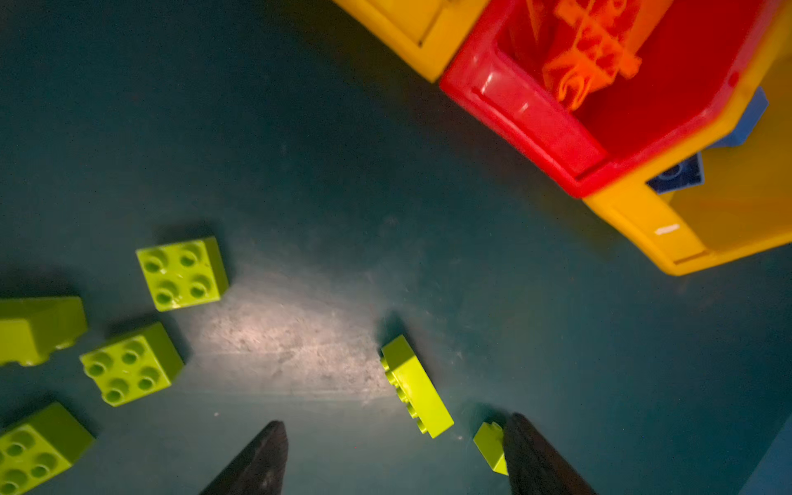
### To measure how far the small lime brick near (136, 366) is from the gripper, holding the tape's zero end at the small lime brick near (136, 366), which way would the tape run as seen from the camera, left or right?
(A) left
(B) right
B

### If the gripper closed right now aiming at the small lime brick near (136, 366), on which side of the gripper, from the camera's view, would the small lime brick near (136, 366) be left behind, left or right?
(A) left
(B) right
A

